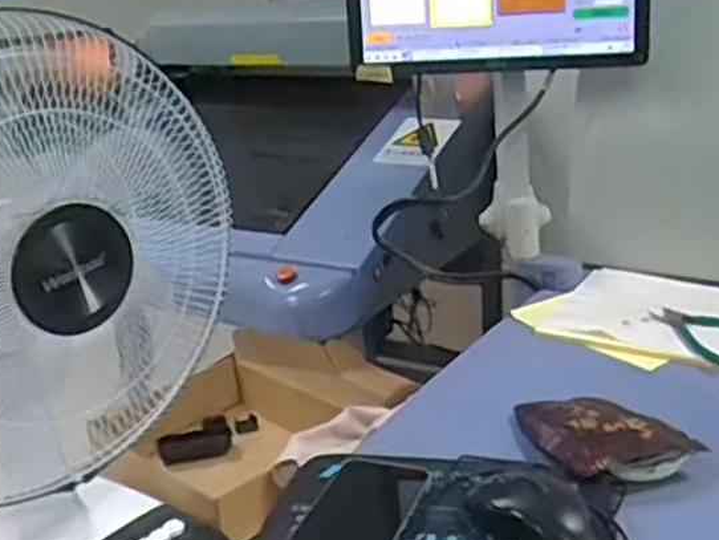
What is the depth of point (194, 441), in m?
1.244
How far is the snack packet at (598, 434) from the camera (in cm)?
74.2
